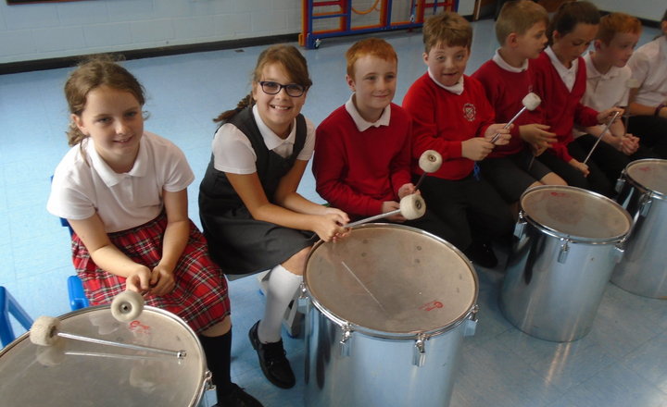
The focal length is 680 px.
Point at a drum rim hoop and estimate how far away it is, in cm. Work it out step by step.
Location: (396, 334)
Edges: (303, 289), (477, 295)
Apparent size = sqrt((477 - 303)^2 + (295 - 289)^2) = 174 px
Physical size: about 42.0 cm
Distance = focal length * physical size / apparent size = 680 * 42.0 / 174 = 164.1 cm
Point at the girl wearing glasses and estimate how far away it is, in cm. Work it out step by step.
Location: (266, 195)
Edges: (269, 48), (269, 378)
Apparent size = 378 - 48 = 330 px
Physical size: about 98.4 cm
Distance = focal length * physical size / apparent size = 680 * 98.4 / 330 = 202.8 cm
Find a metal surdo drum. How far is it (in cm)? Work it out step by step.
Location: (561, 261)
Edges: (537, 337), (584, 191)
Apparent size = sqrt((584 - 537)^2 + (337 - 191)^2) = 153 px
Physical size: about 51.2 cm
Distance = focal length * physical size / apparent size = 680 * 51.2 / 153 = 227.6 cm
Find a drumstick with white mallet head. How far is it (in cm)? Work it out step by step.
Location: (120, 314)
Edges: (30, 330), (183, 351)
Apparent size = sqrt((183 - 30)^2 + (351 - 330)^2) = 154 px
Physical size: about 33.4 cm
Distance = focal length * physical size / apparent size = 680 * 33.4 / 154 = 147.5 cm
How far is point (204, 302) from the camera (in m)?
1.855
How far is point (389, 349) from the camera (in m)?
1.634
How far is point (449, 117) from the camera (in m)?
2.495
